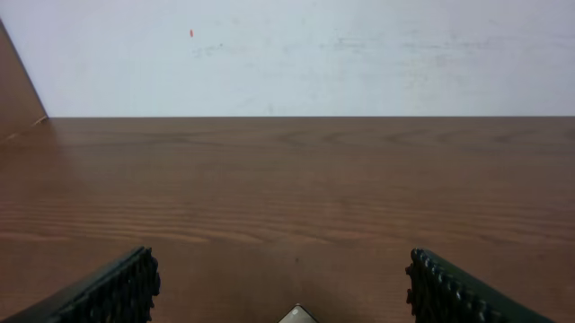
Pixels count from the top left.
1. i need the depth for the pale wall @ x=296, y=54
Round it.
55 centimeters
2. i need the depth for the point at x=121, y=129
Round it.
58 centimeters
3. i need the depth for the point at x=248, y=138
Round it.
54 centimeters
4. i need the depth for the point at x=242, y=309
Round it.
26 centimeters
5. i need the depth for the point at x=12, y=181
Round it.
43 centimeters
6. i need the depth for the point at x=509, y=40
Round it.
53 centimeters
